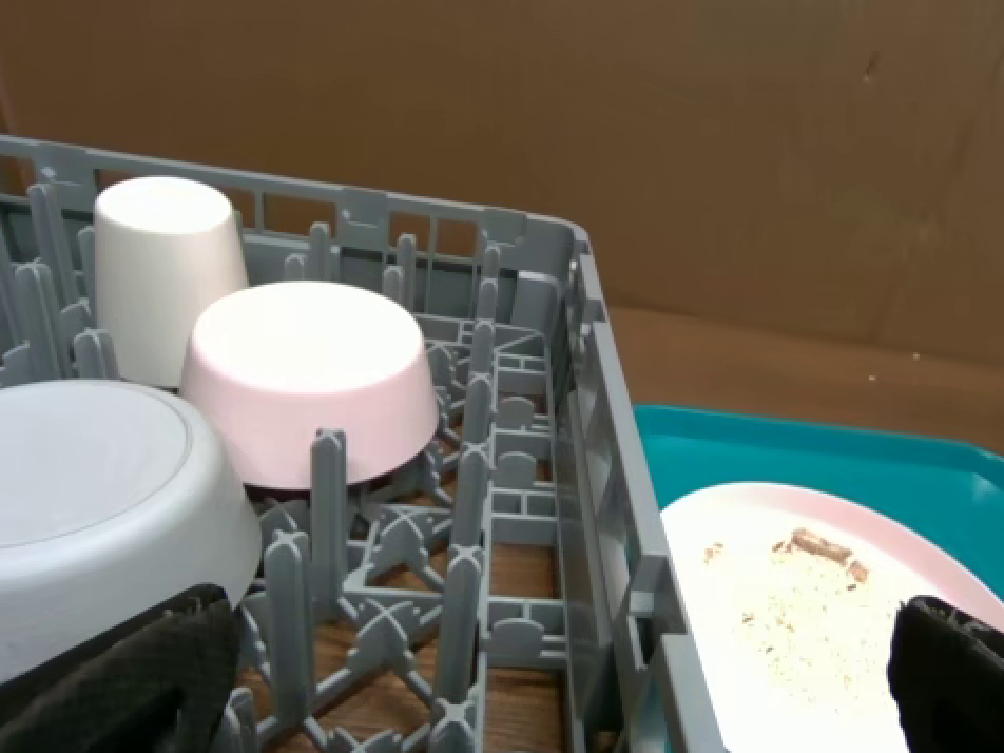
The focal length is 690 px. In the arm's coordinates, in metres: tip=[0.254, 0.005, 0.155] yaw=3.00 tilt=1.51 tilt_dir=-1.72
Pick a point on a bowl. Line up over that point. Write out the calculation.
Bowl: at (70, 509)
Spot straight below the gripper: below the image
Gap right in the image ≈ -0.131 m
Gap up in the image ≈ 0.085 m
Image right, in the arm's axes = (cos(yaw), sin(yaw)) = (cos(3.00), sin(3.00)) = (-0.990, 0.141)
Image up, in the arm's axes = (-sin(yaw), cos(yaw)) = (-0.141, -0.990)
Move = gap right × image right + gap up × image up = -0.131 × (-0.990, 0.141) + 0.085 × (-0.141, -0.990) = (0.118, -0.103) m
New position = tip + move = (0.254, 0.005) + (0.118, -0.103) = (0.372, -0.098) m
Distance to move = √(0.118² + (-0.103)²) = 0.157 m
Lined up before moving (within 0.02 m)? 0.157 ≥ 0.02, so no
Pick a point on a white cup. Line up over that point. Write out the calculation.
White cup: at (169, 243)
Spot straight below the gripper: below the image
Gap right in the image ≈ -0.170 m
Gap up in the image ≈ 0.226 m
Image right, in the arm's axes = (cos(yaw), sin(yaw)) = (cos(3.00), sin(3.00)) = (-0.990, 0.141)
Image up, in the arm's axes = (-sin(yaw), cos(yaw)) = (-0.141, -0.990)
Move = gap right × image right + gap up × image up = -0.170 × (-0.990, 0.141) + 0.226 × (-0.141, -0.990) = (0.136, -0.248) m
New position = tip + move = (0.254, 0.005) + (0.136, -0.248) = (0.390, -0.243) m
Distance to move = √(0.136² + (-0.248)²) = 0.283 m
Lined up before moving (within 0.02 m)? 0.283 ≥ 0.02, so no
